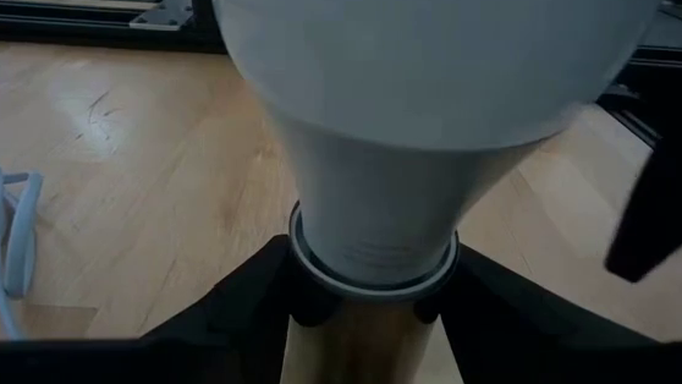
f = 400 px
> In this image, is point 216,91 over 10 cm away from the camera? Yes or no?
yes
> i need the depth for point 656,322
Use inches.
7.0 in
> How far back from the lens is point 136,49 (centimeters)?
37.2 cm
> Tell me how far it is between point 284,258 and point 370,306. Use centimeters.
2.2 cm
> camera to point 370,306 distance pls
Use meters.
0.081 m
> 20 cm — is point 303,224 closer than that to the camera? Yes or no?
yes
